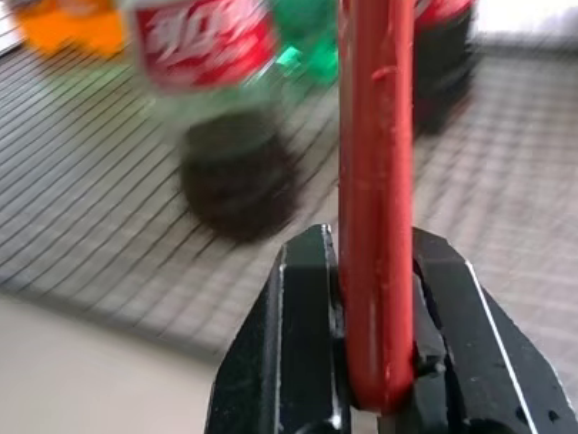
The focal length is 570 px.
(1) I'd like to know how much farther point (249, 263) is than point (521, 373) from where the camera is. In metres, please.
Solution: 0.181 meters.
(2) I'd like to know how much farther point (467, 102) is than point (527, 180) from where the camera is. In metres, please.
Solution: 0.052 meters.
(3) I'd like to know how much farther point (69, 116) is than point (244, 173) from where the camera is. In metres, please.
Solution: 0.128 meters.
(4) What distance separates point (110, 260) from the camera? In metres, please.
Solution: 0.256 meters.
(5) What's the distance between point (249, 263) and point (521, 373)? In metres, please.
Solution: 0.186 meters.
